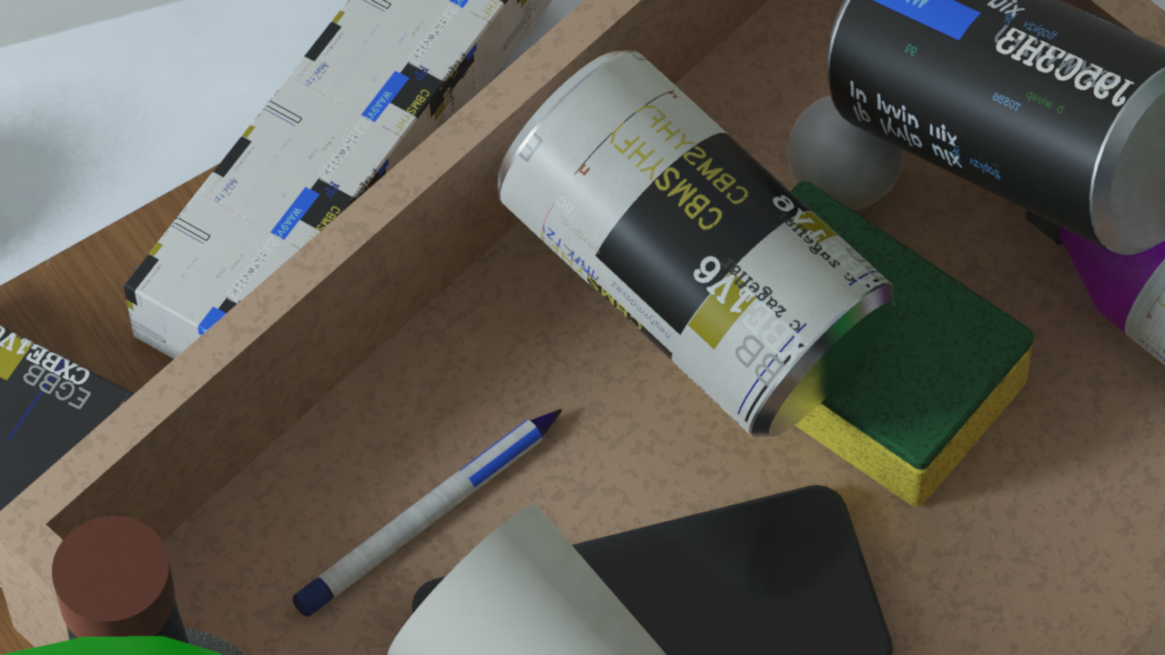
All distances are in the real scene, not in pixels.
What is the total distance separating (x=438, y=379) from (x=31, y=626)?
0.16 meters

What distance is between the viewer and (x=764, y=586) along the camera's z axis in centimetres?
146.7

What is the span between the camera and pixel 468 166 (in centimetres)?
148.2

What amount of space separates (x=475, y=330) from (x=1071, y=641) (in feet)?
0.75

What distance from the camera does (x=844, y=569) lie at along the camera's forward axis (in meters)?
1.47

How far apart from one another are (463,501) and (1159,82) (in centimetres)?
27.0

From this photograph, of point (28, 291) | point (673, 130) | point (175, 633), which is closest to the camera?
point (175, 633)

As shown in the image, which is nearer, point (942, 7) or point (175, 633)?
point (175, 633)

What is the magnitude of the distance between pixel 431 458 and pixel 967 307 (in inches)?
7.28

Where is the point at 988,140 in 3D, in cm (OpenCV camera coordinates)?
(13.0, -6.0, 144.2)

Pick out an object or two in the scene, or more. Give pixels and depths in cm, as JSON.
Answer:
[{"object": "can", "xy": [694, 242], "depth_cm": 142.1}]

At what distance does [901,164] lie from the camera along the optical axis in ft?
5.01

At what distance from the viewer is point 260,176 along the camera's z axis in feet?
4.97

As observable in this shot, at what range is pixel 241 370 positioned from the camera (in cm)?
144.9

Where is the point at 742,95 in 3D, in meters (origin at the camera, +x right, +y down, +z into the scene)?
(0.056, -0.081, 1.568)

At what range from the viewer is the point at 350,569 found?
1.47 metres

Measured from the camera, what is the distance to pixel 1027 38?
144.0cm

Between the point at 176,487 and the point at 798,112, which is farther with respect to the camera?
the point at 798,112
